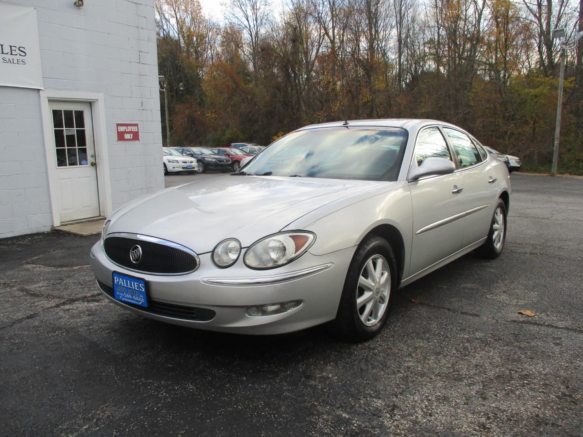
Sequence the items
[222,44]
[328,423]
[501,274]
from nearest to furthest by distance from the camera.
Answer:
[328,423], [501,274], [222,44]

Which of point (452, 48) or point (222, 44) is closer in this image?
point (452, 48)

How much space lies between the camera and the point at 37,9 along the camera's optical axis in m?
7.05

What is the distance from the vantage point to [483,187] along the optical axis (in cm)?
469

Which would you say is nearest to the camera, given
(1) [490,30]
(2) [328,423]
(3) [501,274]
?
(2) [328,423]

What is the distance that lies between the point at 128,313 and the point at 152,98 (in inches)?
241

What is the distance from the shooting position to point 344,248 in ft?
9.17

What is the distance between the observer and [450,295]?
4.07 metres

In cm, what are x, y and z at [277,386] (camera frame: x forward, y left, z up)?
(257, 8, -94)

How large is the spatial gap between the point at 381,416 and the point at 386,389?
0.26m

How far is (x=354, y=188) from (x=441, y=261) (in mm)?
1301

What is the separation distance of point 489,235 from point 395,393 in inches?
122

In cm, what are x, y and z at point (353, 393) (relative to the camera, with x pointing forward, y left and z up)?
(249, -34, -95)

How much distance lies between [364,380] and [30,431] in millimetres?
1726

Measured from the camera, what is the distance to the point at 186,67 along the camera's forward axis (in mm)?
45500

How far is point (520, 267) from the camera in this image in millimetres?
4977

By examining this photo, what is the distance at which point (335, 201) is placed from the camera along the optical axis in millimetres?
2957

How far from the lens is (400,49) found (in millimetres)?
31828

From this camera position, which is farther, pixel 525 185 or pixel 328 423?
pixel 525 185

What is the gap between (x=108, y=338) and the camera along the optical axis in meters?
3.22

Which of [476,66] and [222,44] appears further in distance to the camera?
[222,44]

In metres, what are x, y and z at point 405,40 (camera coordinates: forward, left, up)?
(31.67, -7.90, 12.28)

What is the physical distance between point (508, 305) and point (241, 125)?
34493mm
